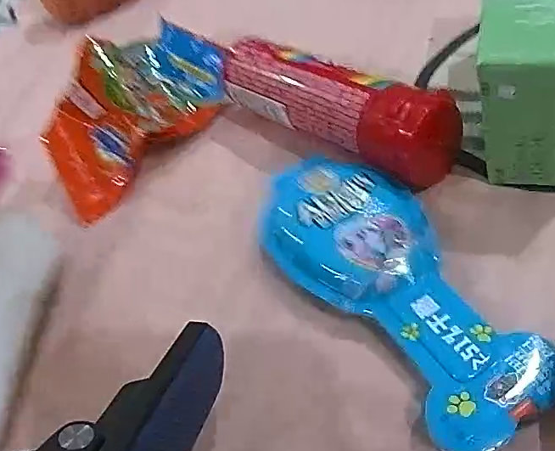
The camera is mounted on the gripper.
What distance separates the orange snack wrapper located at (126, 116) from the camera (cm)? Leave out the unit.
20.5
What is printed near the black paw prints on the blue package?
The paw prints on the blue package are yellow-green rather than black, and white characters are printed near them.
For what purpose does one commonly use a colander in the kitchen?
A colander is commonly used to drain water from foods such as pasta or washed vegetables.
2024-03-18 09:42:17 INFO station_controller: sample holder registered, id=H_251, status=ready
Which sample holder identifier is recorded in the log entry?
The recorded sample holder identifier is H_251.
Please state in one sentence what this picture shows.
The picture shows several brightly coloured packaged items lying on a pale pinkish surface, with part of a dark gripper visible at the lower edge.
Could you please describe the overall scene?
A pale pinkish surface holds a shiny orange wrapper, a red cylindrical container and a blue package decorated with paw prints. A green box stands at the right edge, with a dark cable beside it. A dark gripper finger extends into view from the bottom, and a whitish object is partly visible at the left.
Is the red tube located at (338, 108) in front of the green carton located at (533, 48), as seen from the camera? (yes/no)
No.
